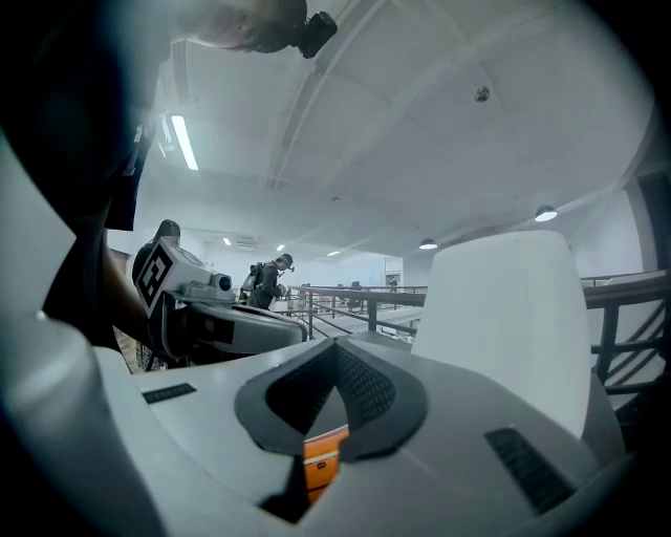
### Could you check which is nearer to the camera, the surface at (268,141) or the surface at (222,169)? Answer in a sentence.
Between the surface at (268,141) and the surface at (222,169), the one more in the foreground is the surface at (268,141).

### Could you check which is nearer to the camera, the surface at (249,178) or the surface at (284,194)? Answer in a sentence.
Between the surface at (249,178) and the surface at (284,194), the one more in the foreground is the surface at (249,178).

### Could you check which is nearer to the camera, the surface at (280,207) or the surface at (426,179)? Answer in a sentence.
Between the surface at (280,207) and the surface at (426,179), the one more in the foreground is the surface at (426,179).

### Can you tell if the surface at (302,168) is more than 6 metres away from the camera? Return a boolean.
false

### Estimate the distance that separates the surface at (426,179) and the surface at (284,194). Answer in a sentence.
The Euclidean distance from the surface at (426,179) to the surface at (284,194) measures 3.17 metres.

